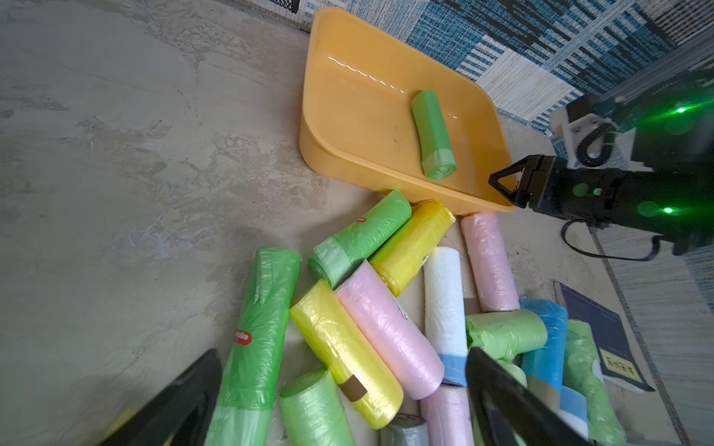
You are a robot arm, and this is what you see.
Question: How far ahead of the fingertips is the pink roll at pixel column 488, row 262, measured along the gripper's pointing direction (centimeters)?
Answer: Around 22.4 cm to go.

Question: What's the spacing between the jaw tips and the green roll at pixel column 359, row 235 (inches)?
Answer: Close to 7.0 in.

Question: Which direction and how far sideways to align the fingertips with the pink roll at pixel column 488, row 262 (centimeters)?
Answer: It comes to 20.3 cm right.

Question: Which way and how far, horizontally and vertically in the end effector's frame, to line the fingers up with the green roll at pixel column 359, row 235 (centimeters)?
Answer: The gripper should go 1.5 cm right and 5.0 cm down.

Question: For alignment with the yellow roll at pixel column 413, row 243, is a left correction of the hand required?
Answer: No

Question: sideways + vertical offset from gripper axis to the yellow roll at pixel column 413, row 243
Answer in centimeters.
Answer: Shift 7.9 cm right and 7.0 cm down.

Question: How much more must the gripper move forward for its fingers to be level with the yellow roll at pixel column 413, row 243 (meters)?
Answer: 0.183 m more.

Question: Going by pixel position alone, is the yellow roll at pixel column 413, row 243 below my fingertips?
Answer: No.

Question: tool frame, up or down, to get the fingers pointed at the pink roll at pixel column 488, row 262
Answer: In the tool frame, the vertical direction toward the pink roll at pixel column 488, row 262 is down.

